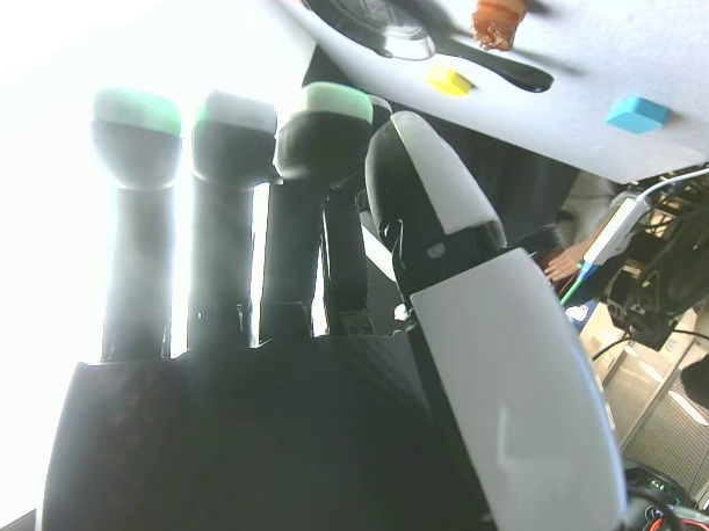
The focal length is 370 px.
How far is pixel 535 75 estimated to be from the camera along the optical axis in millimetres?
387

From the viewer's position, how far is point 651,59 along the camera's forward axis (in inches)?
11.97

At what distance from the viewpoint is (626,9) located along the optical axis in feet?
0.868

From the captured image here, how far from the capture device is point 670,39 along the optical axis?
27.2 centimetres

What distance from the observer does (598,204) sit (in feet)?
3.373

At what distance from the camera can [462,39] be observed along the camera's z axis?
409 millimetres

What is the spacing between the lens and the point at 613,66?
0.341 meters

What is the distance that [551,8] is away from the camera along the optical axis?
0.300 meters

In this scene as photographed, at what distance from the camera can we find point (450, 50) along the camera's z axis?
42.9 cm
